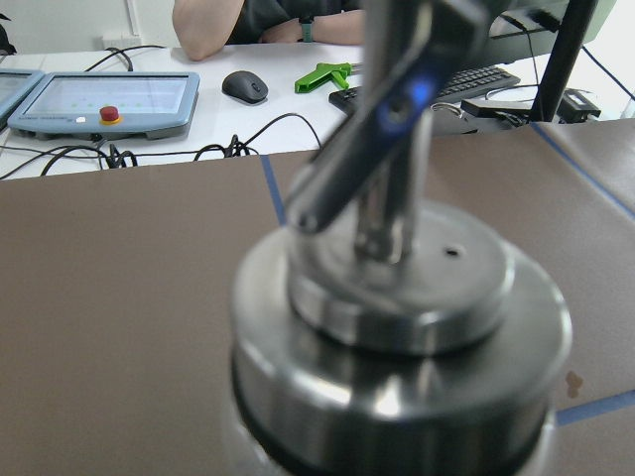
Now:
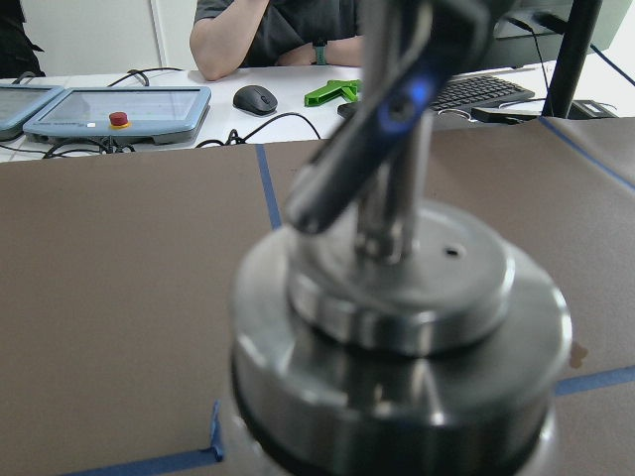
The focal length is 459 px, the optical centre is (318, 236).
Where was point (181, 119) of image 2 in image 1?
[173, 112]
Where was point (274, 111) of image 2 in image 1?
[265, 100]
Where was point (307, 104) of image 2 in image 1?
[297, 91]
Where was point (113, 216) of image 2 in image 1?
[131, 243]
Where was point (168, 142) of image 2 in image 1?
[160, 137]
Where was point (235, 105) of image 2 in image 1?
[224, 91]
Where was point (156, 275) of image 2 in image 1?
[184, 310]
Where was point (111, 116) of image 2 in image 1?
[101, 111]
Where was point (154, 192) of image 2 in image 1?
[167, 214]
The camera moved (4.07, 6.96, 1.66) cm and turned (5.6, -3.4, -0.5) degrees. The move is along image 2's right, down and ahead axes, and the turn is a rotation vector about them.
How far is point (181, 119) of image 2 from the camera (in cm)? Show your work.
In image 1: (173, 112)
Lens distortion: small
Without the rotation = (173, 112) rotated by (-5.6, 3.4, 0.5) degrees = (206, 160)
Parallax in y = 160 − 119 = 41 px
Pixels from centre = 160 − 236 = -76 px
Depth = (focal length × move down − pixels from centre × move ahead) ÷ parallax = (459 × 6.96 − (-76) × 1.66) ÷ 41 = (3194.64 − (-126.16)) ÷ 41 = 3320.8 ÷ 41 = 81.0 cm
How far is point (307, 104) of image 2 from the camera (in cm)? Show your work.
In image 1: (297, 91)
Lens distortion: small
Without the rotation = (297, 91) rotated by (-5.6, 3.4, 0.5) degrees = (326, 139)
Parallax in y = 139 − 104 = 35 px
Pixels from centre = 139 − 236 = -97 px
Depth = (focal length × move down − pixels from centre × move ahead) ÷ parallax = (459 × 6.96 − (-97) × 1.66) ÷ 35 = (3194.64 − (-161.02)) ÷ 35 = 3355.66 ÷ 35 = 95.9 cm
